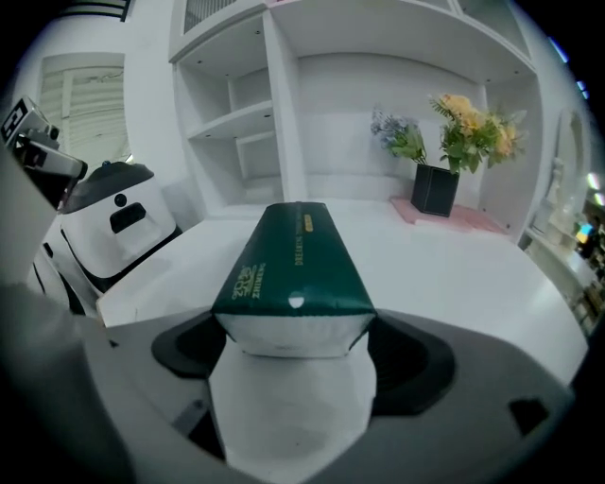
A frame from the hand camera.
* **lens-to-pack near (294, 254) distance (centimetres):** 11
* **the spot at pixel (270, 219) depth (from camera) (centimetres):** 14
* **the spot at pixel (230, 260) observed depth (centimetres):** 22
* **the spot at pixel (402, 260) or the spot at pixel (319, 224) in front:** spot at pixel (319, 224)
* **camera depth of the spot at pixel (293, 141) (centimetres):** 30
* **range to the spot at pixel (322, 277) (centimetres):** 9
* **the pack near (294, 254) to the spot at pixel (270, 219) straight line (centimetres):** 5
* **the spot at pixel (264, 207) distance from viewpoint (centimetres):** 41
